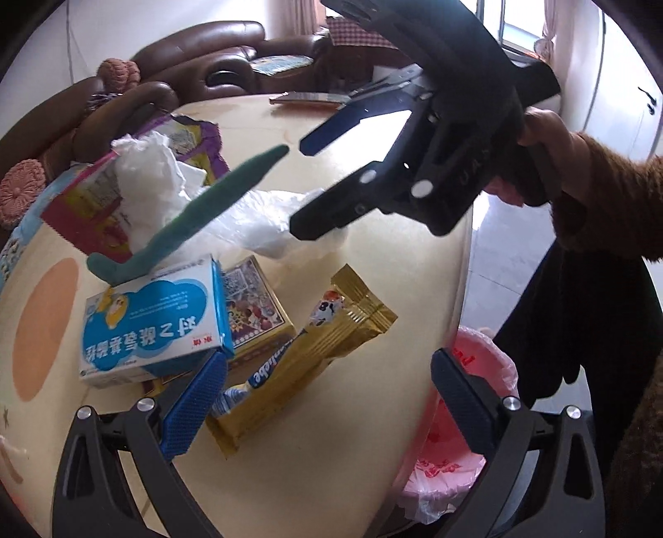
nearer of pixel (311, 387) and pixel (375, 144): pixel (311, 387)
pixel (171, 316) depth value: 112 mm
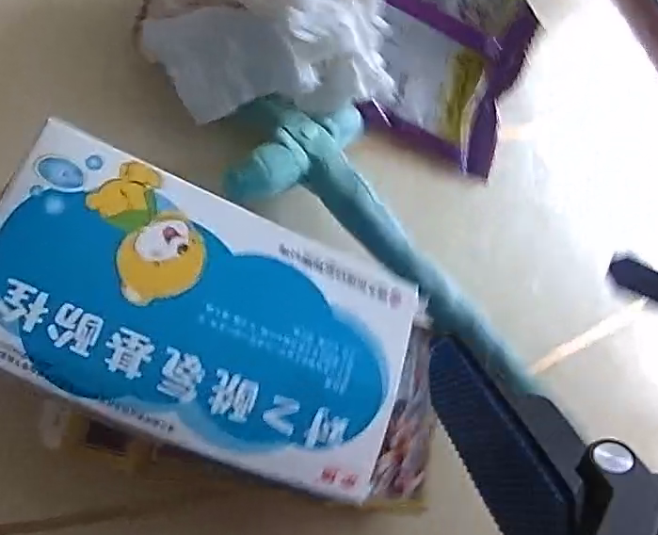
nearer of pixel (80, 56) and pixel (394, 363): pixel (394, 363)
pixel (286, 238) depth value: 144 mm
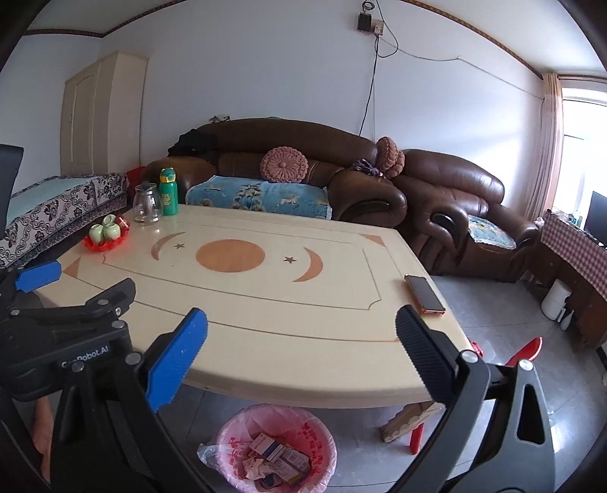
nearer of pixel (204, 82) and pixel (287, 200): pixel (287, 200)
pixel (216, 165) depth value: 1797 mm
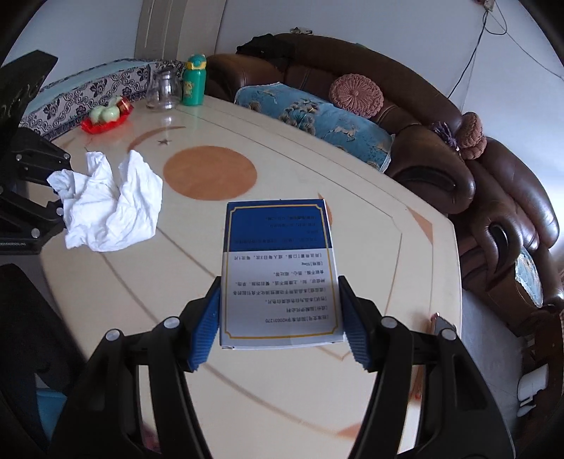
nearer of pixel (412, 298) and pixel (400, 177): pixel (412, 298)
pixel (133, 277) depth value: 240 mm
